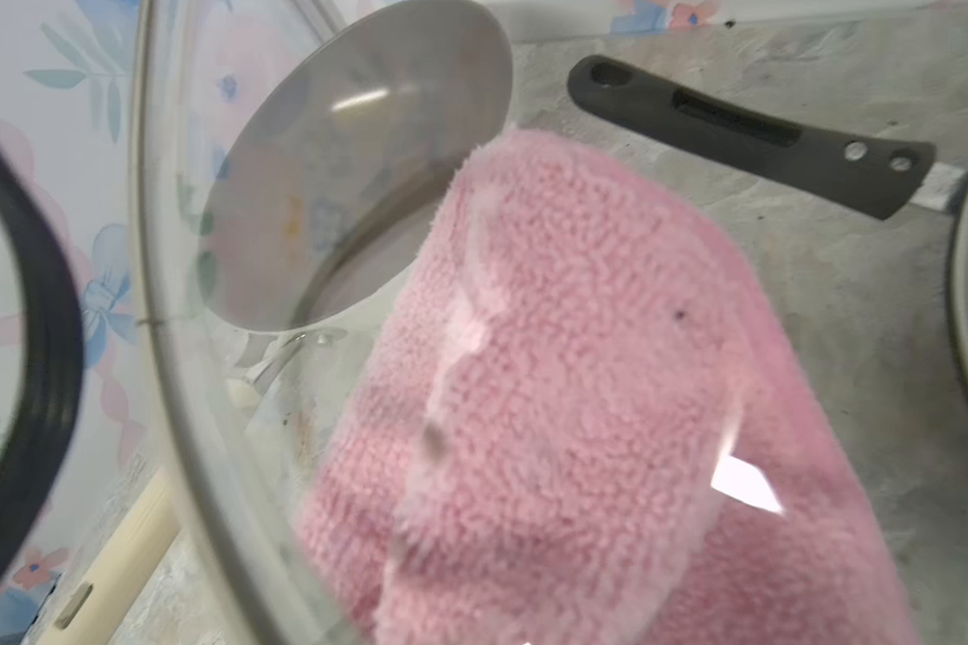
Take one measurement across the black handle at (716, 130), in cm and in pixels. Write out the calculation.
Physical span ≈ 16.9 cm
Edge pixels: (569, 91), (919, 185)
Apparent span = √((919 − 569)² + (185 − 91)²) = 362 px
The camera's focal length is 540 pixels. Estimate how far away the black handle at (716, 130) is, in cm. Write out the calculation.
Distance = focal length × physical span ÷ apparent span = 540 × 16.9 ÷ 362 = 25.2 cm
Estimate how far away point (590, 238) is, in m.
0.079
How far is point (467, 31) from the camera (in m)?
0.456
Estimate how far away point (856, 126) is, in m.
0.349
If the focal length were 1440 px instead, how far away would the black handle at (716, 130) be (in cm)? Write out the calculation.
Distance = focal length × physical span ÷ apparent span = 1440 × 16.9 ÷ 362 = 67.2 cm
